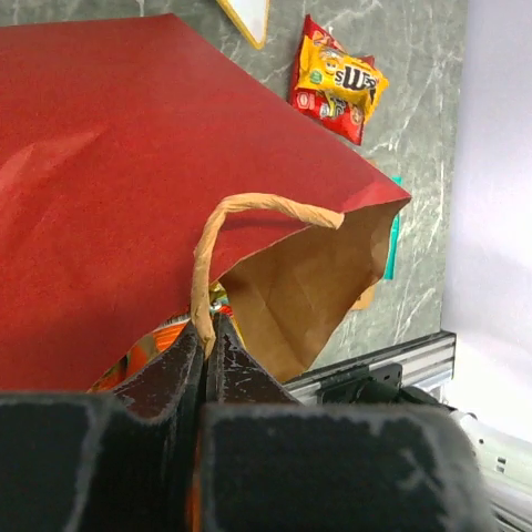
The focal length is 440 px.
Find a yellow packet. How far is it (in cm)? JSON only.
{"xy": [329, 71], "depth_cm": 48.1}
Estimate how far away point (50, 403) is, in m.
0.035
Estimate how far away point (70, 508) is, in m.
0.032
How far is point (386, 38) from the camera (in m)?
0.614
